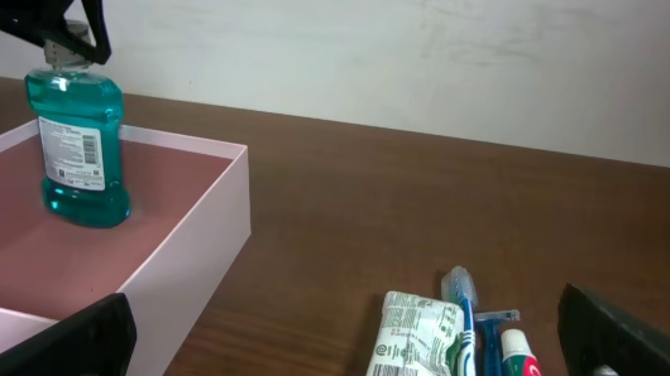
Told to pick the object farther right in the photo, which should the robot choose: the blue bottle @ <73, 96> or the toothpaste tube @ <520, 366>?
the toothpaste tube
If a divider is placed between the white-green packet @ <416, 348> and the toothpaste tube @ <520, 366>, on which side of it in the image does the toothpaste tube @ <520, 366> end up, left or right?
right
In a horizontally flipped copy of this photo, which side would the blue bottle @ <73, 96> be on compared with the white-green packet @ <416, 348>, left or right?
right
